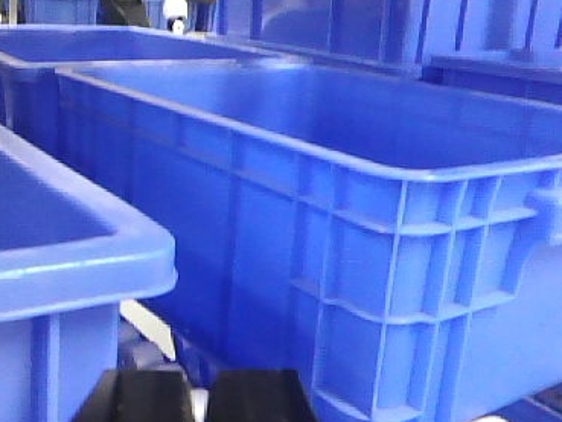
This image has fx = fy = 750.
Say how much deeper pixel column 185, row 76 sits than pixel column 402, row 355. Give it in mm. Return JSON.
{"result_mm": 357}

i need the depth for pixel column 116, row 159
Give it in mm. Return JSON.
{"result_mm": 590}

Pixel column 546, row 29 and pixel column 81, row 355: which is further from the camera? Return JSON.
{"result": "pixel column 546, row 29"}

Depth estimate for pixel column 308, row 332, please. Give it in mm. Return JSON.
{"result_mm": 434}

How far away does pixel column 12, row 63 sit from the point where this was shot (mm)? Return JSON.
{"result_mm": 691}

